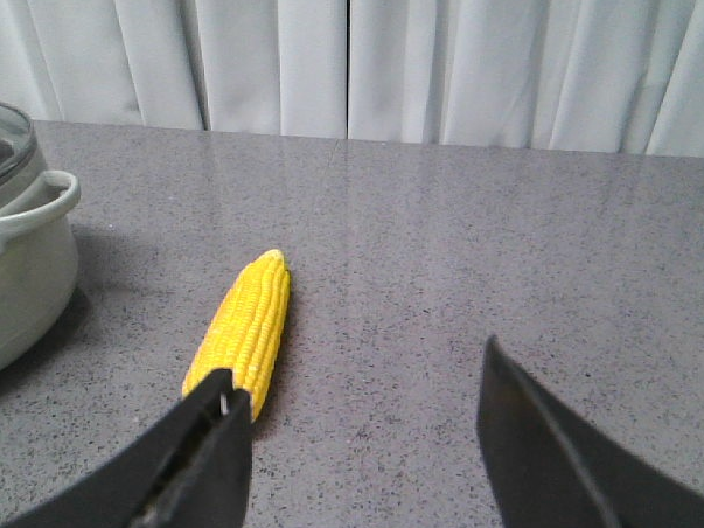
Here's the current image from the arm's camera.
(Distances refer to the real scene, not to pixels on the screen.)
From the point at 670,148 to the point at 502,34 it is 26.8 cm.
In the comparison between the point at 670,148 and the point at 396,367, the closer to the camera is the point at 396,367.
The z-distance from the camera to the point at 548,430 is 8.5 cm.
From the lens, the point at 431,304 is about 48.2 cm away.
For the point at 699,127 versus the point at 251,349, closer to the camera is the point at 251,349.
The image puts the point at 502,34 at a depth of 68.0 cm.
